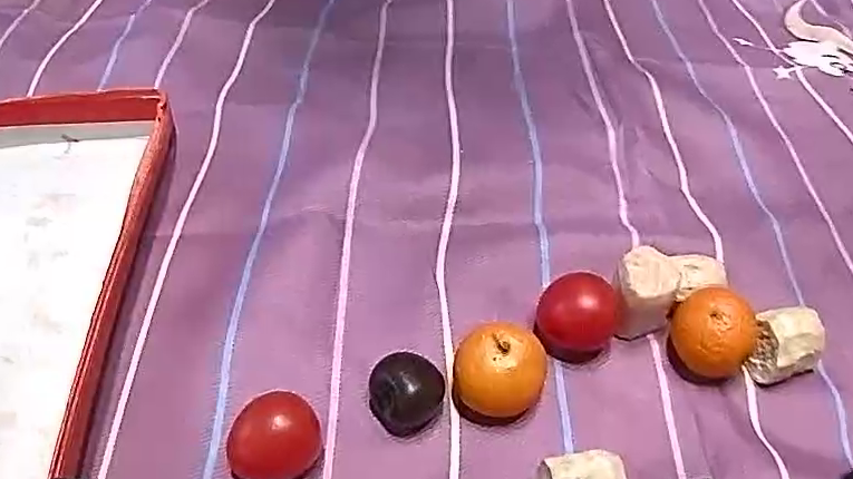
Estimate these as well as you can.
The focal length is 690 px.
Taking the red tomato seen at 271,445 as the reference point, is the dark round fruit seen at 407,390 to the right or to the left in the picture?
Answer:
right
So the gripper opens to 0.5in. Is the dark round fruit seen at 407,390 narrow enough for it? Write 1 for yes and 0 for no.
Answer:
0
